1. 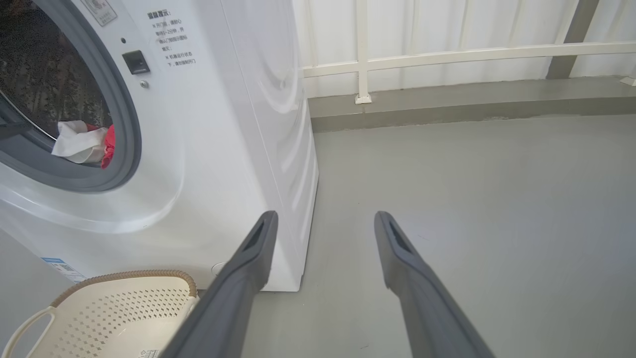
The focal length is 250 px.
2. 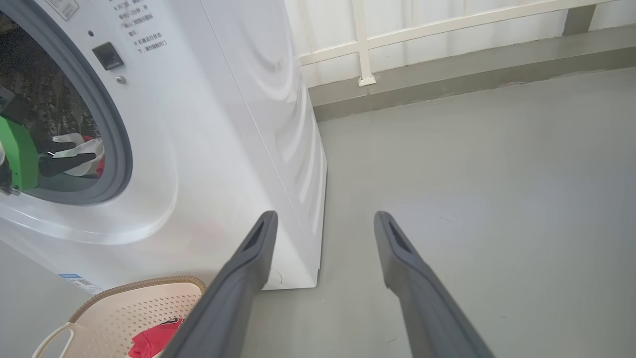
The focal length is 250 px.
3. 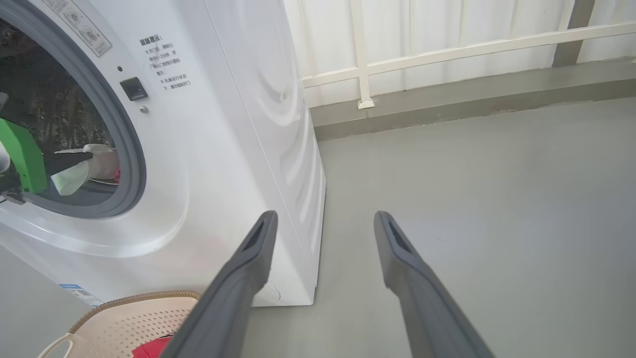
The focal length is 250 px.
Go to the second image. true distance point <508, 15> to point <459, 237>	814 millimetres
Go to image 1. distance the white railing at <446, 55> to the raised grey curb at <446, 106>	182 millimetres
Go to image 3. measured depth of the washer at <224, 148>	252 millimetres
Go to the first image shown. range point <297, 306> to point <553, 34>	1211 millimetres
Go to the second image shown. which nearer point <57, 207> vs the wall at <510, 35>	Point <57, 207>
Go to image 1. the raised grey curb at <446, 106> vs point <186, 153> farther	The raised grey curb at <446, 106>
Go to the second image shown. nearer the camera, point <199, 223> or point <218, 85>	Point <218, 85>
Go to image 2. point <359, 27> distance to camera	800 millimetres
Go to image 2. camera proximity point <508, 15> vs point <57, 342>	Point <57, 342>
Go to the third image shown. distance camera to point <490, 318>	375 millimetres
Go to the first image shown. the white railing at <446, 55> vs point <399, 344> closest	Point <399, 344>
